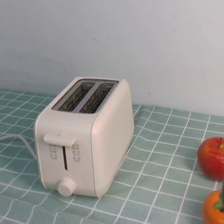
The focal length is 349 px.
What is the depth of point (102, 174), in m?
0.626
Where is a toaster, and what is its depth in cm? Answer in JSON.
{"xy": [83, 139], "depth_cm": 58.9}
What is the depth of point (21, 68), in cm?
112.6
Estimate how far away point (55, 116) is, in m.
0.622
